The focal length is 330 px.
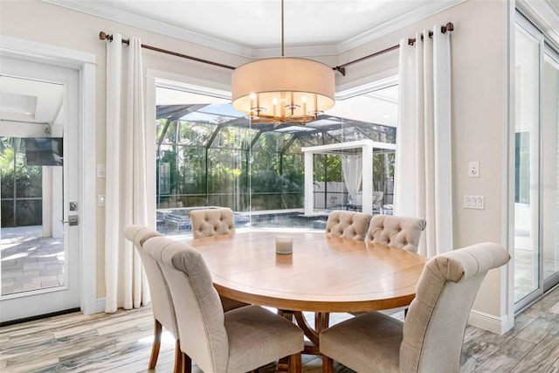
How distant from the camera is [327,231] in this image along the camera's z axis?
114 inches

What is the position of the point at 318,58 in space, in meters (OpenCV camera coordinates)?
(0.48, -1.57, 4.01)

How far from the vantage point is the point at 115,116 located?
3021 mm

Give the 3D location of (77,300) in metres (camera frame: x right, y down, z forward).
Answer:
(-1.90, 1.07, 3.08)

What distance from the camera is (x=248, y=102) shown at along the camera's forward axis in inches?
95.7

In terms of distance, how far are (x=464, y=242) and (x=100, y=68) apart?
3.61 m

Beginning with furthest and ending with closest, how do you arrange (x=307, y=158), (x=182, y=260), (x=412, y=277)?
(x=307, y=158) → (x=412, y=277) → (x=182, y=260)

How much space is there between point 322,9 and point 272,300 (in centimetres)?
276

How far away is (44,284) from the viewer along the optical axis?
2.95 metres

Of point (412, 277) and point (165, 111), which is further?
point (165, 111)

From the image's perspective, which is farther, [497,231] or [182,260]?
[497,231]

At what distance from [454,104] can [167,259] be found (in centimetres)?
271

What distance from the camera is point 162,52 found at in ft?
11.0

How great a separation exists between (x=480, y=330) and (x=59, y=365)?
3.11 meters

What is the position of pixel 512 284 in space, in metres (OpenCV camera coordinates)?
(1.93, 0.81, 2.71)

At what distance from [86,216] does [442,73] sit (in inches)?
134

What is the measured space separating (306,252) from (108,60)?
2515 mm

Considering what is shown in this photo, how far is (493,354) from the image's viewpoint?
228 cm

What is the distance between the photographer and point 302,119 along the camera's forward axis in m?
2.62

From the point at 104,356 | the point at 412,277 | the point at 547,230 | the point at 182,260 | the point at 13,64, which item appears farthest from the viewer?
the point at 547,230

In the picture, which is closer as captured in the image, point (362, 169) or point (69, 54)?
point (69, 54)

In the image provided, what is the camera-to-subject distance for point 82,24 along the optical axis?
9.68 ft

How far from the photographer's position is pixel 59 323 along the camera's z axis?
9.20ft
